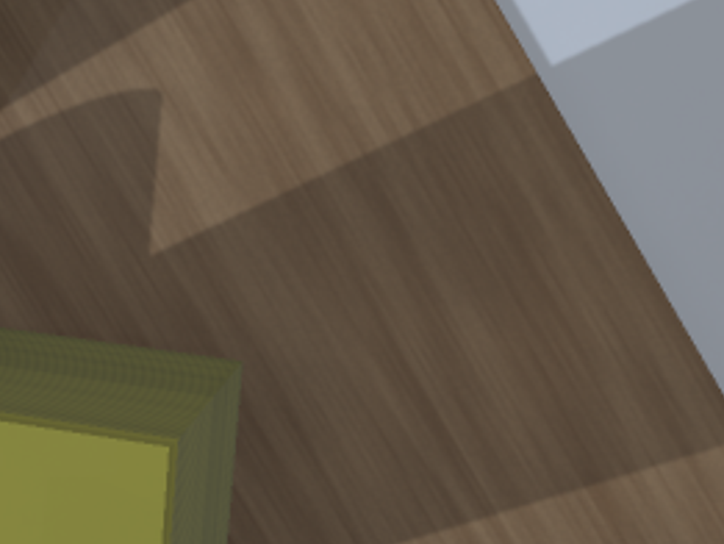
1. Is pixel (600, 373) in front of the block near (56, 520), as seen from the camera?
Nope
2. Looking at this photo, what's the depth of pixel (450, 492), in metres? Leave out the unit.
0.175
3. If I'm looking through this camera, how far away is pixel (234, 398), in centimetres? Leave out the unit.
17.1
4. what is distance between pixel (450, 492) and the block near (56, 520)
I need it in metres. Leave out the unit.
0.058
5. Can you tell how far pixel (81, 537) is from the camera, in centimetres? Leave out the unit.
14.3
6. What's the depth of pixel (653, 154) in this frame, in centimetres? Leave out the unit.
16.4
